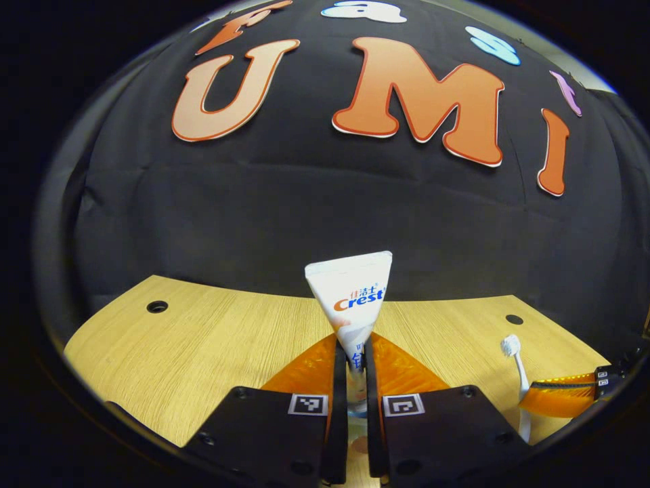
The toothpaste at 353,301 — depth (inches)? 4.1 inches
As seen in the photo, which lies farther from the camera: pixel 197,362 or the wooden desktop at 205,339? the wooden desktop at 205,339
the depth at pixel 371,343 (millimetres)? 119 millimetres
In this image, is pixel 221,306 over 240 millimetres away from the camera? yes
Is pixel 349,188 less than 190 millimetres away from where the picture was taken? no
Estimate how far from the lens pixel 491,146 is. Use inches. 13.4 inches
